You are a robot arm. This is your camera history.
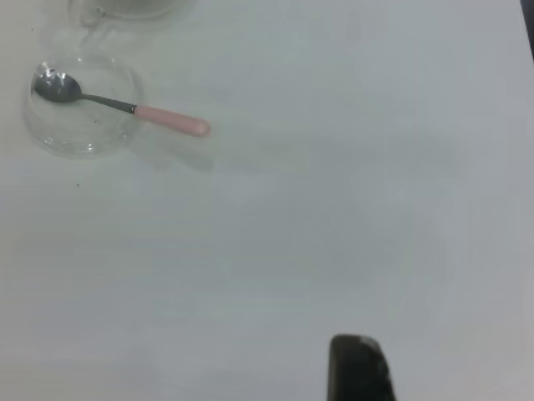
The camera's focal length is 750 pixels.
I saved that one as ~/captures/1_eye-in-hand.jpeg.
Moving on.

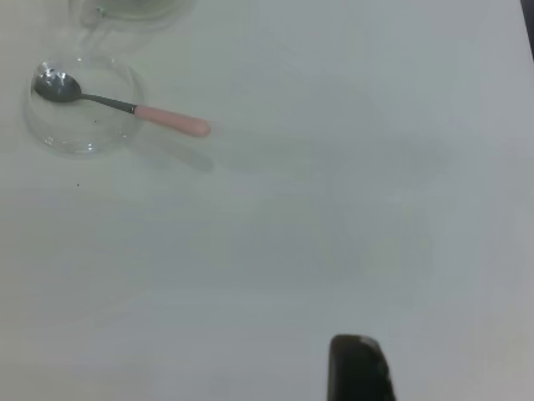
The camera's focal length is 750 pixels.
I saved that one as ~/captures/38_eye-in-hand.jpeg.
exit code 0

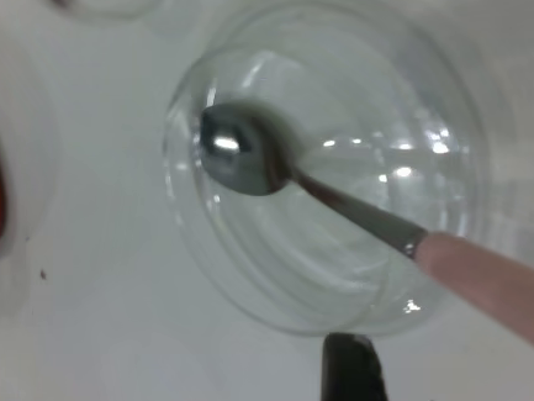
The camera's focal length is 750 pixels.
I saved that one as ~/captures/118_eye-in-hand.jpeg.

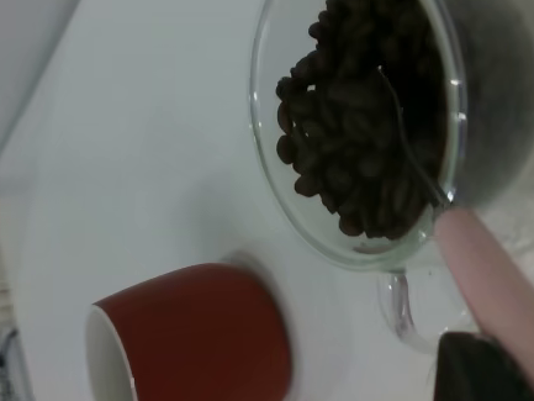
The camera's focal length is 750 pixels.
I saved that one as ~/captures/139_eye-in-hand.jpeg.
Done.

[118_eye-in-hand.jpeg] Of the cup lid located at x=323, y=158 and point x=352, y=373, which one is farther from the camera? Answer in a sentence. Depth comparison of point x=352, y=373 and the cup lid located at x=323, y=158: the farther is the cup lid located at x=323, y=158.
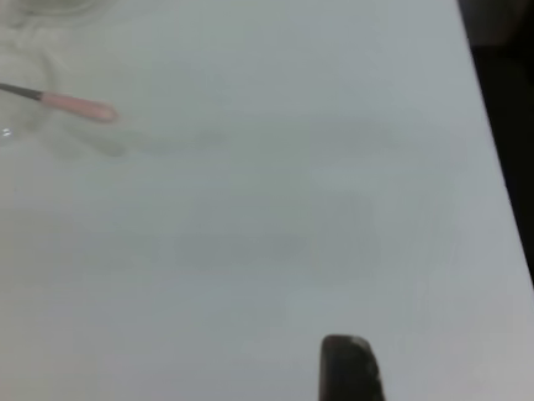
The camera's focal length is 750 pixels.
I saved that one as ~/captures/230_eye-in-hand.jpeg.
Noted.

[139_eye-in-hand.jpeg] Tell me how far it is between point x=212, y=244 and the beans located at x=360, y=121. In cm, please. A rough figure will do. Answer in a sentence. The real-world distance between point x=212, y=244 and the beans located at x=360, y=121 is approximately 26 centimetres.
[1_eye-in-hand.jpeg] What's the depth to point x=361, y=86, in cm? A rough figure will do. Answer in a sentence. Seen from the camera, point x=361, y=86 lies at a depth of 56 centimetres.
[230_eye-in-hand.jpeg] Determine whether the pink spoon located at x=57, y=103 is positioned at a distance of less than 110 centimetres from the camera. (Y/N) Y
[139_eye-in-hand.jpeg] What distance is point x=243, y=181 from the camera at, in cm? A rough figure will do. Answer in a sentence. The estimated depth of point x=243, y=181 from the camera is 40 centimetres.
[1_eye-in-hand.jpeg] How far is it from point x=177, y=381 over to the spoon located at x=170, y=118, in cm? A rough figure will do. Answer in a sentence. Point x=177, y=381 and the spoon located at x=170, y=118 sit about 18 centimetres from each other.
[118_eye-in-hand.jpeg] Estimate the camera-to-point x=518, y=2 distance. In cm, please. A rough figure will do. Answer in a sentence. From the lens, point x=518, y=2 is about 15 centimetres away.
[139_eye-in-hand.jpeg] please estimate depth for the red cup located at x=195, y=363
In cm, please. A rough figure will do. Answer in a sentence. Looking through the camera, the red cup located at x=195, y=363 is about 35 centimetres away.
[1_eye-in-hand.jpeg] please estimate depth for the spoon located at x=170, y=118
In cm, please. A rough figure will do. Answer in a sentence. Looking through the camera, the spoon located at x=170, y=118 is about 51 centimetres away.
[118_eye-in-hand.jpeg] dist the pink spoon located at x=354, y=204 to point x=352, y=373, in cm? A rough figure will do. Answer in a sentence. The direct distance between the pink spoon located at x=354, y=204 and point x=352, y=373 works out to 8 centimetres.
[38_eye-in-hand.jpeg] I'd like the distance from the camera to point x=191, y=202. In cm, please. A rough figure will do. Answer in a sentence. Point x=191, y=202 lies at roughly 51 centimetres from the camera.
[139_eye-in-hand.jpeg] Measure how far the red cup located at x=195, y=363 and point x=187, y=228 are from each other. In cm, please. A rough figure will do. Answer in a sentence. The red cup located at x=195, y=363 and point x=187, y=228 are 13 centimetres apart.
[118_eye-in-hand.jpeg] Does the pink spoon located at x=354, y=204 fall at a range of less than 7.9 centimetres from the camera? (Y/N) N
